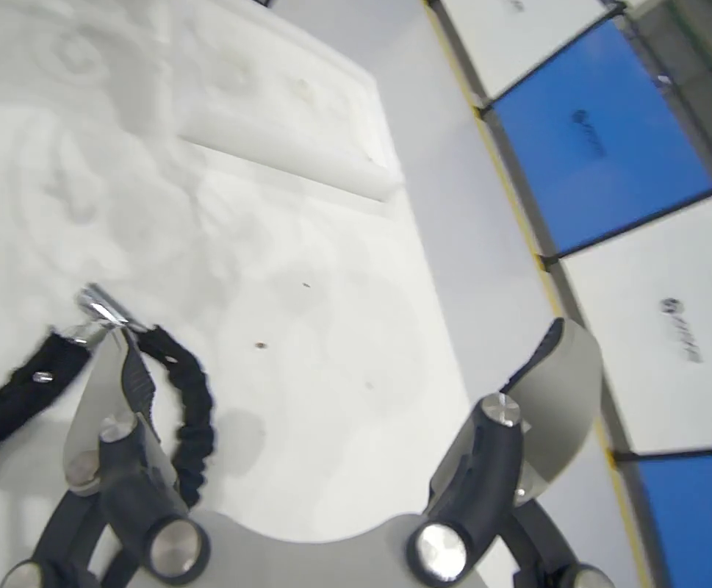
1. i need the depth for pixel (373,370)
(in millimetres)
approx. 400 mm
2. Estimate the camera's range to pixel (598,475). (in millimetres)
approx. 2147 mm
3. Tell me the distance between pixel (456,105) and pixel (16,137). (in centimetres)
approx. 326 cm
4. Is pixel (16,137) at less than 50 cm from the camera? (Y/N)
Y
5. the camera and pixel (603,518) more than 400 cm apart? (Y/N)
N
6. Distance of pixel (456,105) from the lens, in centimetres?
approx. 297 cm
